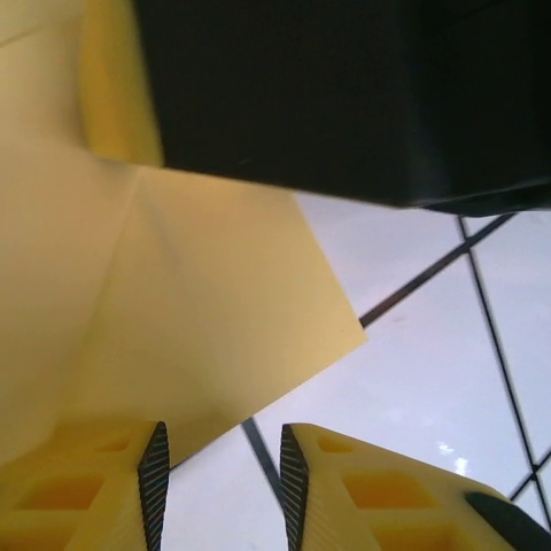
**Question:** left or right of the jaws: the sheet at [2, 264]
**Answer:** For the sheet at [2, 264], it's left.

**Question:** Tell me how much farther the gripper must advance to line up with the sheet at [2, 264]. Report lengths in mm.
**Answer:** 13 millimetres or so.

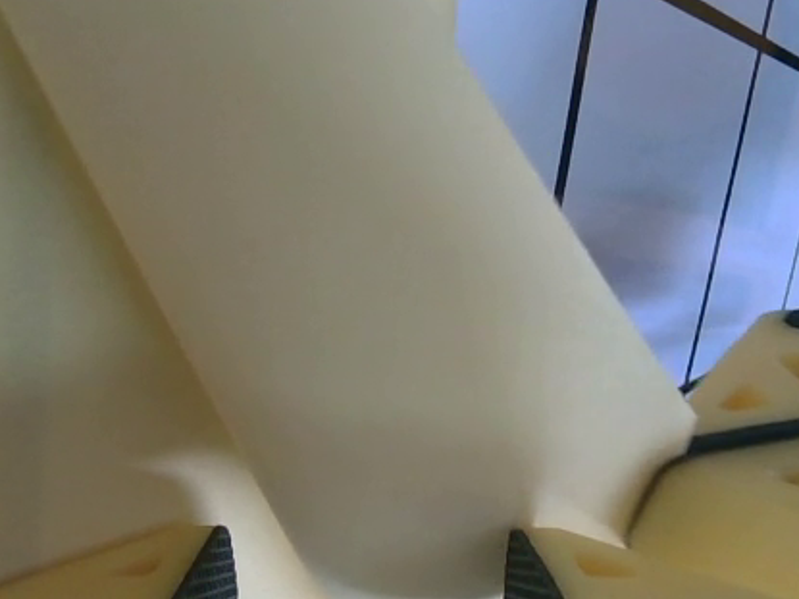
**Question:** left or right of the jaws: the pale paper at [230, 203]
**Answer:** For the pale paper at [230, 203], it's left.

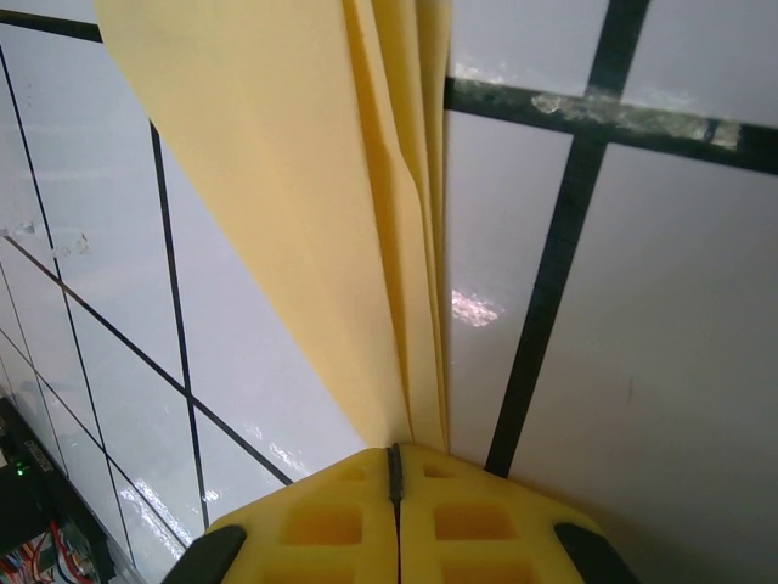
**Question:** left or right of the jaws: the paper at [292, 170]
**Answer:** For the paper at [292, 170], it's left.

